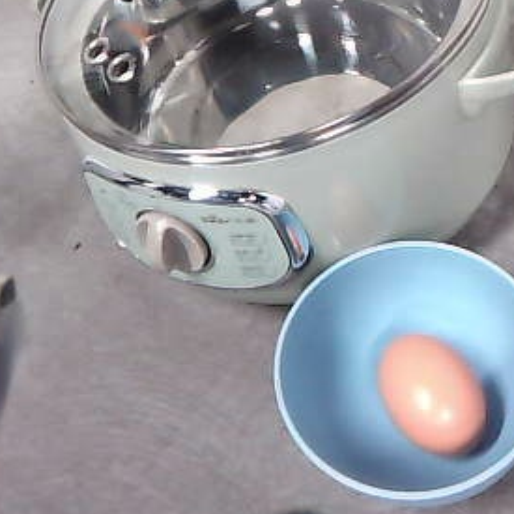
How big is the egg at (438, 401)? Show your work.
True size ~ 5.5 cm
Edges: (385, 348), (478, 441)
Apparent size = sqrt((478 - 385)**2 + (441 - 348)**2) = 132 px
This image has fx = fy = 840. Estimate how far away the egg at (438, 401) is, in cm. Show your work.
Distance = focal length * true size / apparent size = 840 * 5.5 / 132 = 35.0 cm
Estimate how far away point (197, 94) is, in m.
0.52
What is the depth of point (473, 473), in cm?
35.8
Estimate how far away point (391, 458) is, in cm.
37.9
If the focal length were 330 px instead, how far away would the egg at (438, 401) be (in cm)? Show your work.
Distance = focal length * true size / apparent size = 330 * 5.5 / 132 = 13.8 cm
